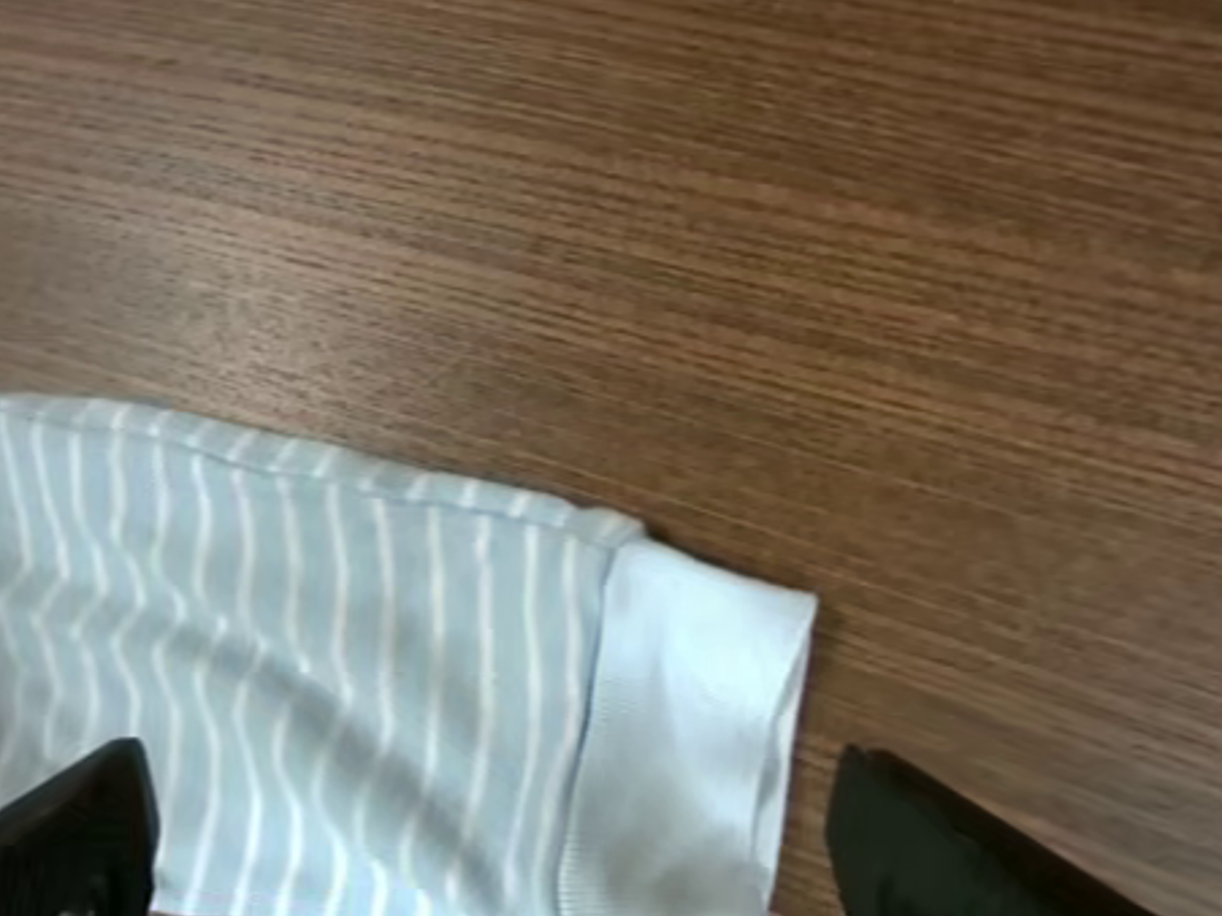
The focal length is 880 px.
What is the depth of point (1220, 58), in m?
0.142
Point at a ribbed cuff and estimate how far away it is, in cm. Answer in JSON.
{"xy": [703, 640], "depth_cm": 15.5}
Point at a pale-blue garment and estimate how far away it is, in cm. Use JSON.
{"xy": [451, 695], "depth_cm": 16.9}
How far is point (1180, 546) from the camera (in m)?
0.140
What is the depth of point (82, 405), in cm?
19.3
